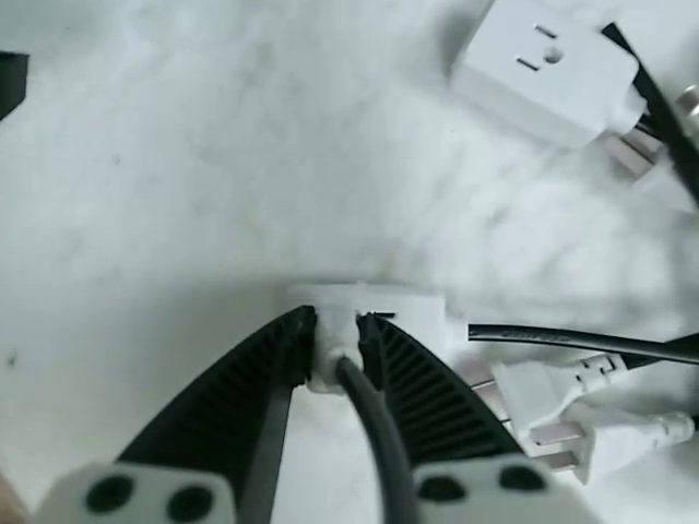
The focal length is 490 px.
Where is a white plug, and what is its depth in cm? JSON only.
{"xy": [540, 70], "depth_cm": 14.4}
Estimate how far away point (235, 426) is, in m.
0.09
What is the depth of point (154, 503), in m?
0.07
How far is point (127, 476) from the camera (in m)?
0.07
